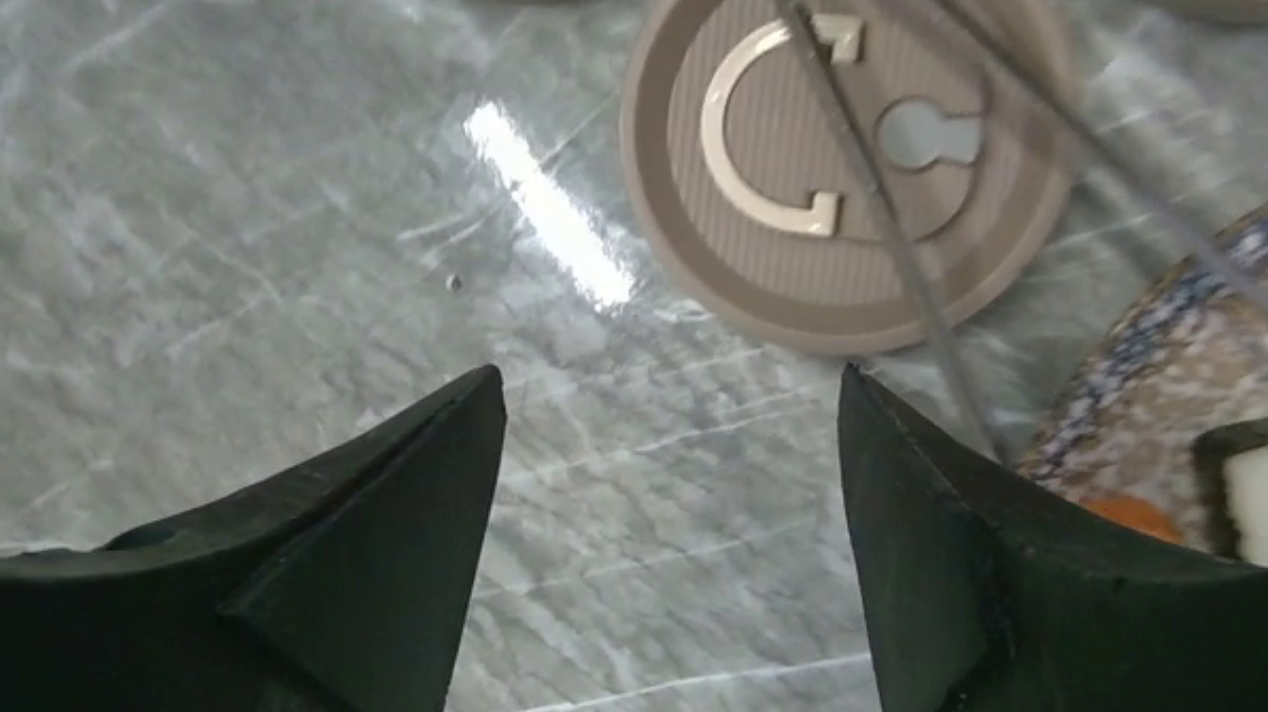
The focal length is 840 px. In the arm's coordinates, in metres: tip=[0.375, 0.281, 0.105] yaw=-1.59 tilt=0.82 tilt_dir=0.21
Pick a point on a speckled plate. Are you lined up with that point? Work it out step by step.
Speckled plate: at (1192, 362)
Spot straight below the gripper: (747, 332)
Gap right in the image ≈ 0.107 m
Gap up in the image ≈ -0.005 m
Image right, in the arm's axes = (cos(yaw), sin(yaw)) = (cos(-1.59), sin(-1.59)) = (-0.019, -1.000)
Image up, in the arm's axes = (-sin(yaw), cos(yaw)) = (1.000, -0.019)
Move = gap right · image right + gap up · image up = 0.107 · (-0.019, -1.000) + (-0.005) · (1.000, -0.019) = (-0.007, -0.107) m
Target = tip + move = (0.375, 0.281) + (-0.007, -0.107) = (0.368, 0.174) m
Distance to move = √((-0.007)² + (-0.107)²) = 0.107 m
Lined up (within 0.02 m)? 0.107 ≥ 0.02, so no
